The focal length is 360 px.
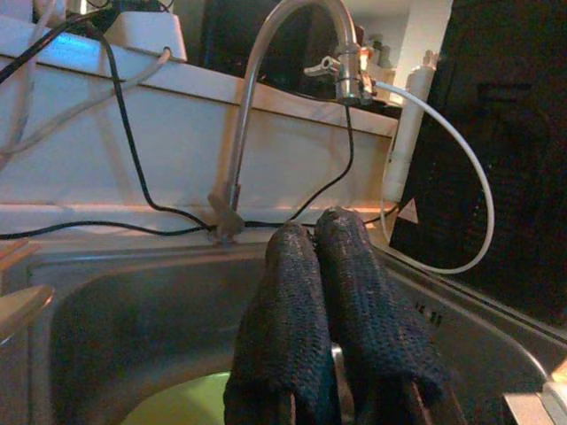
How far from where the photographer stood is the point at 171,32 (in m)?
0.406

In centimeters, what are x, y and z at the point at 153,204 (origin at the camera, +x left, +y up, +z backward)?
(15.9, 1.4, -42.6)

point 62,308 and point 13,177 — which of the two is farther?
point 13,177

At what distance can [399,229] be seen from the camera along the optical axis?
0.633 metres

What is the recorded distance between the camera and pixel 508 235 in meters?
0.494

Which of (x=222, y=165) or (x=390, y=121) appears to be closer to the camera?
(x=222, y=165)

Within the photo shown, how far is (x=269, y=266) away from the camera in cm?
7.8

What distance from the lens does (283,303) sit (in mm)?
65

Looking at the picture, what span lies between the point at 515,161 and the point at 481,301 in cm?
20.0

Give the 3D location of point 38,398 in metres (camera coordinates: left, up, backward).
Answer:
(0.160, -0.117, -0.229)

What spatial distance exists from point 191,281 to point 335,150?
359 millimetres

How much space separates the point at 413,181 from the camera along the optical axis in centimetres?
60.9

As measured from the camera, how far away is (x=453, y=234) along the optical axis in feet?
1.815

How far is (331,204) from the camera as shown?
720 mm

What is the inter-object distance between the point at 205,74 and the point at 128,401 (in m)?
0.411

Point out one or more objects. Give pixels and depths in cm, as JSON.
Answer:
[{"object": "faucet", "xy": [247, 93], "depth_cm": 46.7}]

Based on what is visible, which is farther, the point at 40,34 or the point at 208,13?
the point at 208,13

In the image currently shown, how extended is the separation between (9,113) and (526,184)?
2.044 feet
